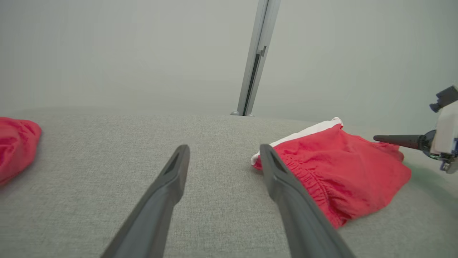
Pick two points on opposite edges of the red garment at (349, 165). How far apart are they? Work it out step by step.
Actual size: about 13.3 cm
Opposite edges: (322, 131), (382, 207)
Size in pixels = sqrt((382 - 322)^2 + (207 - 131)^2) = 97 px
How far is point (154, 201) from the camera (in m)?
0.07
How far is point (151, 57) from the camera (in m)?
0.59
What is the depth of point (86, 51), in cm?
55.3
